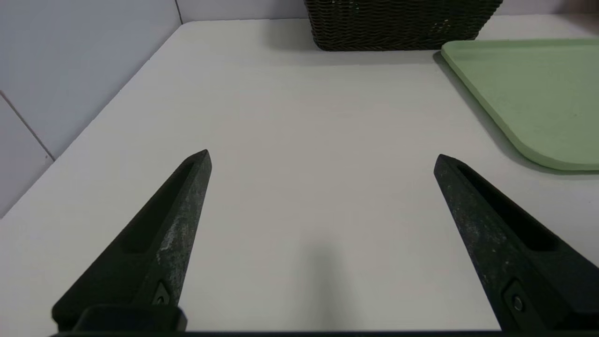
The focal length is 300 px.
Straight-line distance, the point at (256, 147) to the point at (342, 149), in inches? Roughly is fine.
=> ~3 inches
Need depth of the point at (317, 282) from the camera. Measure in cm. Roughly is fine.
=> ~19 centimetres
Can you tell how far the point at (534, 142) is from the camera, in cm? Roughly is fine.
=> ~28 centimetres
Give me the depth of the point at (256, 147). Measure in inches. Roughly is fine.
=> ~11 inches
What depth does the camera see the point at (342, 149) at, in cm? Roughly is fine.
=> ~28 centimetres
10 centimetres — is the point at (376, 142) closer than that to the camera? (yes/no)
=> no
